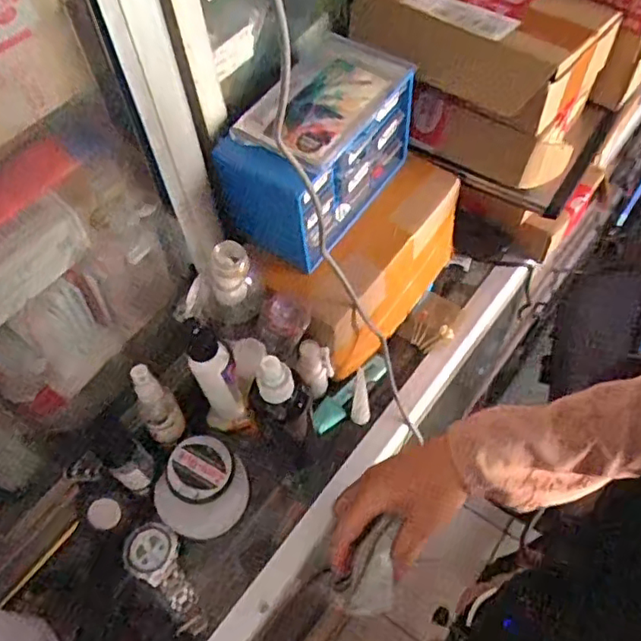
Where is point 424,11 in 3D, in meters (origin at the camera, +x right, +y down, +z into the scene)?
(0.090, -0.267, 0.517)

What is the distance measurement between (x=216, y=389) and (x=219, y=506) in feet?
0.347

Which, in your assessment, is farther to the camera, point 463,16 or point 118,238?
point 463,16

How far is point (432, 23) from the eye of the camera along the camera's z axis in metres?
0.512

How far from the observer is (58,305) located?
45.4cm

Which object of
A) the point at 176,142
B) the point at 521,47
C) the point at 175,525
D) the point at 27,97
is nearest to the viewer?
the point at 27,97

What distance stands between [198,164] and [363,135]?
0.129 m

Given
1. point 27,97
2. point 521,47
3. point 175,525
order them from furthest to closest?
point 175,525, point 521,47, point 27,97

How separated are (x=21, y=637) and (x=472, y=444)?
0.363 metres

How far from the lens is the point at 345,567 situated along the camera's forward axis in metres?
0.469

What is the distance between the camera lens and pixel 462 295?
0.704 metres

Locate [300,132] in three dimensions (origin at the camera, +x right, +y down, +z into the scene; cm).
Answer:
(-1.5, -14.3, 45.5)

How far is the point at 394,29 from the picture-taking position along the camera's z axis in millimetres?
539

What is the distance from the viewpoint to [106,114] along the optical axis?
0.374 meters

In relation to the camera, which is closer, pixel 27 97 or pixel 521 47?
pixel 27 97

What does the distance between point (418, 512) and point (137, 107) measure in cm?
34.8

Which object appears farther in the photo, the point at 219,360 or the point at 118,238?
the point at 219,360

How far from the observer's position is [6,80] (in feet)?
1.078

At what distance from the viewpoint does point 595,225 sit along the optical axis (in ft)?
3.643

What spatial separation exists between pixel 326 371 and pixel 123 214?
235mm

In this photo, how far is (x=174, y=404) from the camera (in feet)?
1.799

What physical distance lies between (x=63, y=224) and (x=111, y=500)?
257 mm

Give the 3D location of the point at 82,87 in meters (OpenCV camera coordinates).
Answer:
(-0.141, -0.138, 0.355)
